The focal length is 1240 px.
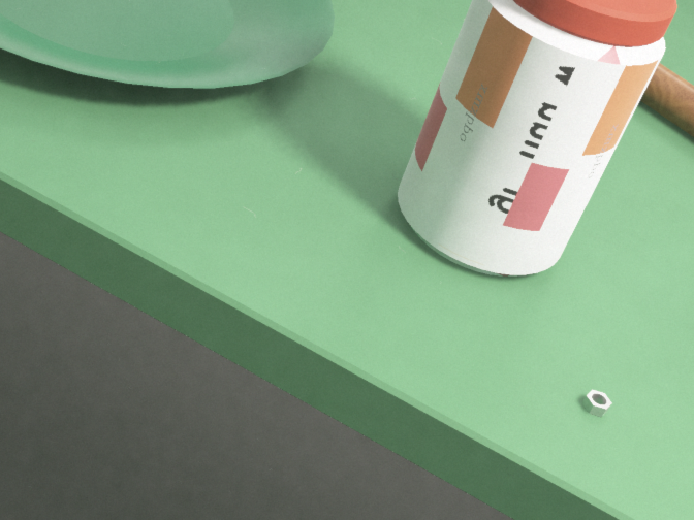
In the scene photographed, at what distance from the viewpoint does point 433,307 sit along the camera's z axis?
0.53 m

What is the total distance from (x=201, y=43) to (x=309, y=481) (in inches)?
31.25

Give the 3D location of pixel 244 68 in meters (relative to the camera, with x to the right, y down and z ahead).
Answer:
(-0.051, -0.095, 0.611)

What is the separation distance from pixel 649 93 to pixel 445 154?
246 millimetres

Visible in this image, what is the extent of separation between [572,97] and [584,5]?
38 mm

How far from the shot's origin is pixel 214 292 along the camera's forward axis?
497 mm

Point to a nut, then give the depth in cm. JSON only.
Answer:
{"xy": [596, 403], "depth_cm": 50.3}

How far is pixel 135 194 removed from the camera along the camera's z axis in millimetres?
531

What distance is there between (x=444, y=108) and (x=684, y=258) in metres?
0.17

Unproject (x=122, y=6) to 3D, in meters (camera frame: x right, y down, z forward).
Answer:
(-0.118, -0.133, 0.648)

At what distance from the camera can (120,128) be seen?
0.57 meters

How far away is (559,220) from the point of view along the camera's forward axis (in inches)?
21.42

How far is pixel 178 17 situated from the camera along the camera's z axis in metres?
0.66

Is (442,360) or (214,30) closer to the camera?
(442,360)

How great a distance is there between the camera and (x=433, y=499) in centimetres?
138.5

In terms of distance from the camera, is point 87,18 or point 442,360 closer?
point 442,360

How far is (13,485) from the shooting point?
1.23 metres

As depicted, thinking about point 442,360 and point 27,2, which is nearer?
point 442,360
